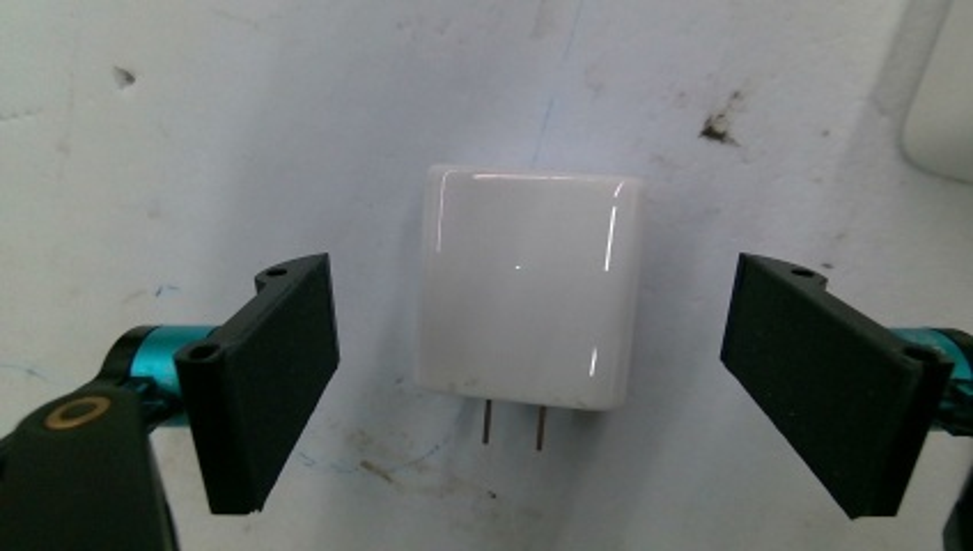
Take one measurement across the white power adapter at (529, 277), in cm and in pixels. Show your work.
True size ≈ 4.8 cm
Edges: (522, 399), (536, 172)
Apparent size = √((536 - 522)² + (399 - 172)²) = 227 px
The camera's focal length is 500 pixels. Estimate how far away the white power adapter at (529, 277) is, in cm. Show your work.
Depth = focal length · true size / apparent size = 500 · 4.8 / 227 = 10.6 cm
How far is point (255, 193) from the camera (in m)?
0.134
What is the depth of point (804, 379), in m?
0.081
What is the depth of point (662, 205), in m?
0.123
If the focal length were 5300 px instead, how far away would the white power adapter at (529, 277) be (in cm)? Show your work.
Depth = focal length · true size / apparent size = 5300 · 4.8 / 227 = 112.1 cm
